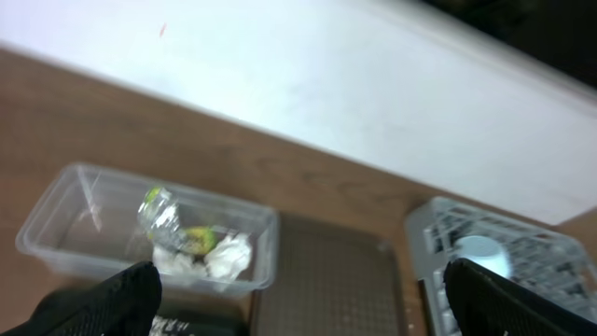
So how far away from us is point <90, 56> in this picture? ~0.63 meters
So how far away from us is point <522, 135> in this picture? ~0.71 meters
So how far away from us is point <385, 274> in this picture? ~0.64 meters
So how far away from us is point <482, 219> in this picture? ~0.75 meters
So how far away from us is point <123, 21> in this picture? ~0.57 meters
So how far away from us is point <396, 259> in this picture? ~0.67 meters
